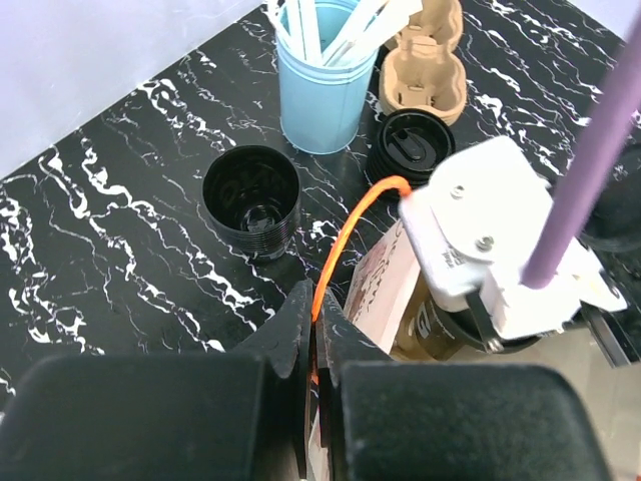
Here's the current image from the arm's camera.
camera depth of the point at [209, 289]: 45.3 cm
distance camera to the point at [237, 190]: 40.5 cm
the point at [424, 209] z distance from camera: 13.3 cm
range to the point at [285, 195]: 39.8 cm
